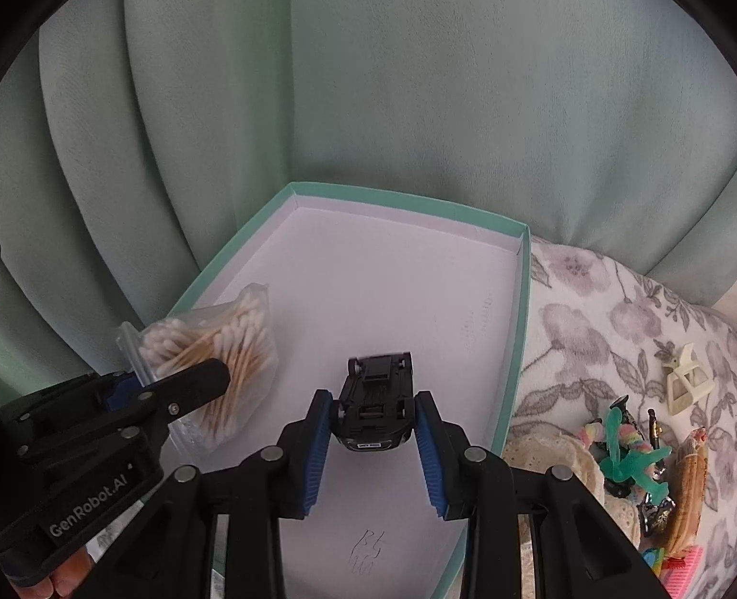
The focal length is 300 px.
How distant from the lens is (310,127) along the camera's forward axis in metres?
0.25

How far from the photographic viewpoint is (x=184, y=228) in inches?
8.29

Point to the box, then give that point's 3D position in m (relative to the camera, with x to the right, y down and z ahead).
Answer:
[412,206], at (0.040, -0.085, 0.258)

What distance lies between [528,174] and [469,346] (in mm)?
156

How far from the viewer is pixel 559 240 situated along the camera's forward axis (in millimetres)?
240

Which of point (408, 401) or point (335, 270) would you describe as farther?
point (335, 270)

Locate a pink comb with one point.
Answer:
(685,569)

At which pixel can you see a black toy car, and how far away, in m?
(379, 381), 0.124 m

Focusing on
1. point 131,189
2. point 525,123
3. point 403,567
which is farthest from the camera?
point 525,123

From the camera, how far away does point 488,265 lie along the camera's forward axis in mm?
228

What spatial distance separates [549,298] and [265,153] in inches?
11.25

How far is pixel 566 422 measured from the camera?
0.14m

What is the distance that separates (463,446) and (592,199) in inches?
9.42

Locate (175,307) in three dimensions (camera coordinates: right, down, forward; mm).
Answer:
(-147, 3, 191)

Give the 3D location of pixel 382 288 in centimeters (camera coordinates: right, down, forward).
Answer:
(1.0, -0.8, 22.2)

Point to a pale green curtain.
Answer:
(412, 79)

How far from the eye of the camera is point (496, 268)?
0.23 m

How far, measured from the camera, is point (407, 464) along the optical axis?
142 mm

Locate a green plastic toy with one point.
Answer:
[637,463]

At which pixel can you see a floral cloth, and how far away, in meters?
[604, 319], 0.185 meters

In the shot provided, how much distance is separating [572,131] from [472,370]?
199 millimetres

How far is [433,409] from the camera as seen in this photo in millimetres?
102

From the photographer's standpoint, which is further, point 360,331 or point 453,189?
point 453,189
